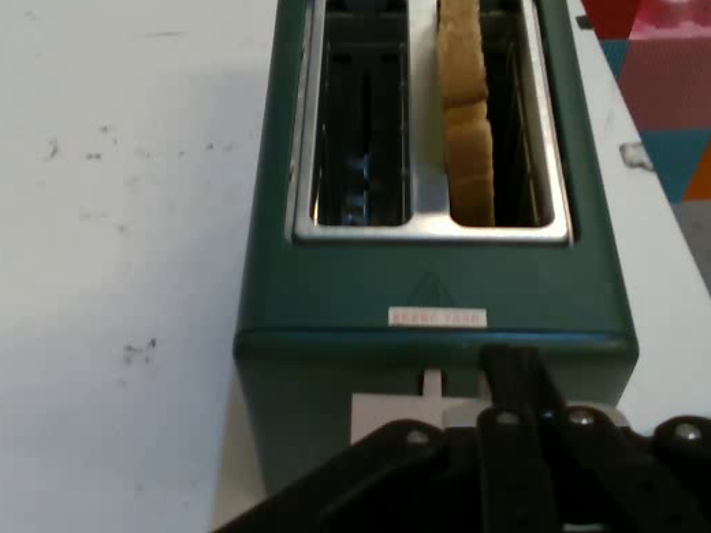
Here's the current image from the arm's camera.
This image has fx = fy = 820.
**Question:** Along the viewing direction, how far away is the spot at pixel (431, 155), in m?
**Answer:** About 0.301 m.

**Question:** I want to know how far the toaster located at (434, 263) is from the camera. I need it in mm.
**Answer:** About 270 mm.

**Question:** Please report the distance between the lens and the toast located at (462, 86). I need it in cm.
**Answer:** About 27.7 cm.

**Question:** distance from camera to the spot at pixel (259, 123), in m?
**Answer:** About 0.552 m.

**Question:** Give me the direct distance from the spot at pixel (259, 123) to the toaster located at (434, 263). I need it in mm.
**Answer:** About 311 mm.

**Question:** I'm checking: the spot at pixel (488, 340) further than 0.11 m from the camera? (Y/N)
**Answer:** Y.

